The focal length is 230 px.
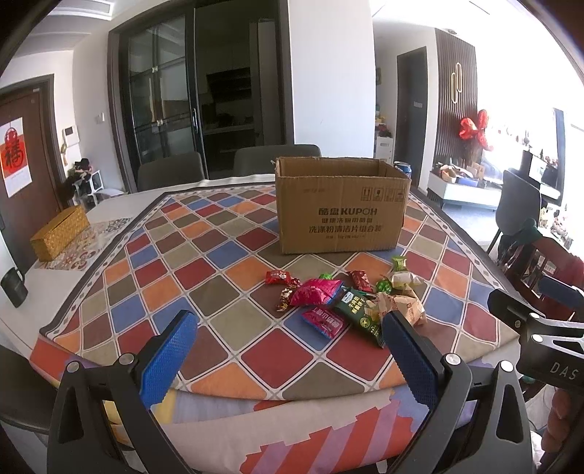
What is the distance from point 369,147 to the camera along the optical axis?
5.041 ft

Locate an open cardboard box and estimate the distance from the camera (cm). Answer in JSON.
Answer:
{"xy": [341, 204], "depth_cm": 36.2}

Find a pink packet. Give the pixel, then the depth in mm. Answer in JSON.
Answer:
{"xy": [316, 292], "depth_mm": 286}

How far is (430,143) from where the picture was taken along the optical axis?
2232mm

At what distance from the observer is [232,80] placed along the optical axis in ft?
9.43

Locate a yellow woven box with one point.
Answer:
(60, 234)

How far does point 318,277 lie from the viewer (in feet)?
1.21

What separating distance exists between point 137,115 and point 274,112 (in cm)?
122.3

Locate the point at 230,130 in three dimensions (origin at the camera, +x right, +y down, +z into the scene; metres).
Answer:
(-0.949, -1.678, 3.161)

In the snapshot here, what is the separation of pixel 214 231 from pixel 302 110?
1262 millimetres

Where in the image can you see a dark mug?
(14, 287)

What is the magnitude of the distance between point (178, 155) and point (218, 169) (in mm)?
2646

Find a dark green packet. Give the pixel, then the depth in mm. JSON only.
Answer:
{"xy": [360, 315], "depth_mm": 268}

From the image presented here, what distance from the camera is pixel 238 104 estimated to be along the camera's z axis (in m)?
3.14

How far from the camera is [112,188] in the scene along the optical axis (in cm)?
161.8

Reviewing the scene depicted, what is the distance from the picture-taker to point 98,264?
1.358 feet

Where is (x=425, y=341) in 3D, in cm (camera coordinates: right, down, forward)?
(5.5, 4.2, 7.2)

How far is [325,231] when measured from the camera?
39.1 centimetres

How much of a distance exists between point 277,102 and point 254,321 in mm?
1650

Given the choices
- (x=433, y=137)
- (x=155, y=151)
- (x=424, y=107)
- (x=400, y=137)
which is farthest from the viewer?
(x=400, y=137)

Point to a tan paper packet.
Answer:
(402, 308)

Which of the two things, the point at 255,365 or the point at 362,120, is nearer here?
the point at 255,365

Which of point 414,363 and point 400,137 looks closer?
point 414,363
